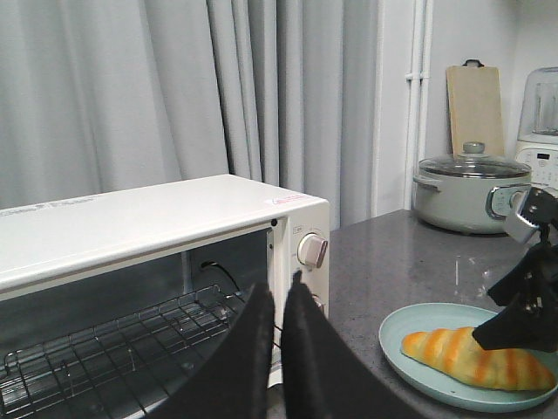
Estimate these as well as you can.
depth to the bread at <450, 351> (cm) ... 47.9
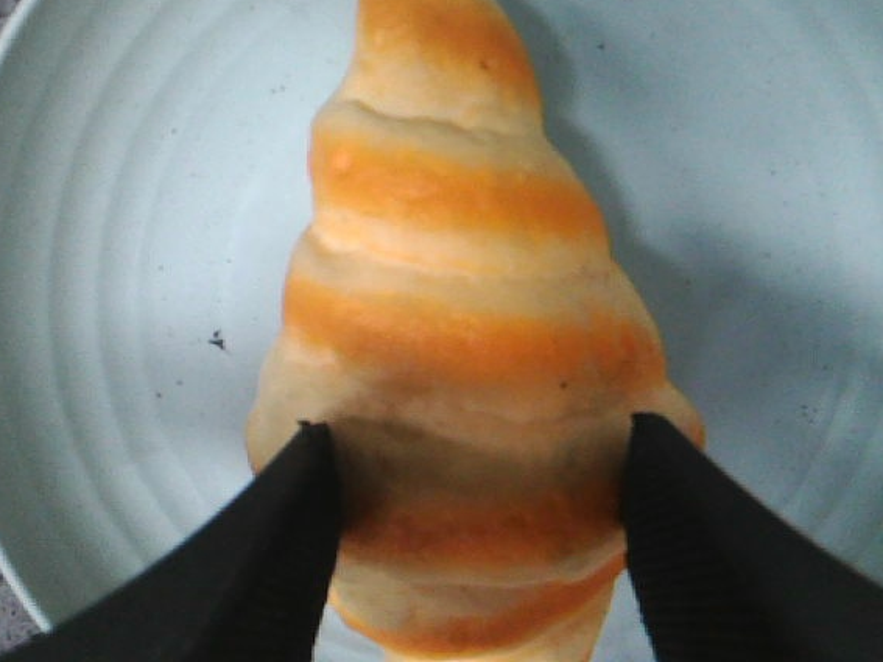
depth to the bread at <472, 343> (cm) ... 12.1
